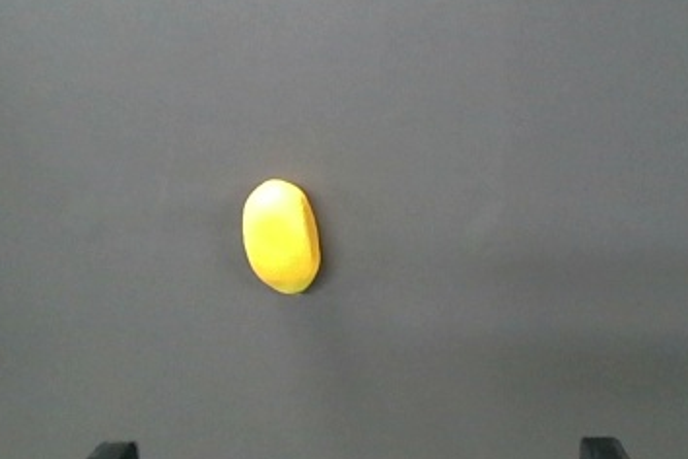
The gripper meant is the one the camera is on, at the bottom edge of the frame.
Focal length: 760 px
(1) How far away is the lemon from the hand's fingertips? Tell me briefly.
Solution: My estimate: 37.4 centimeters.
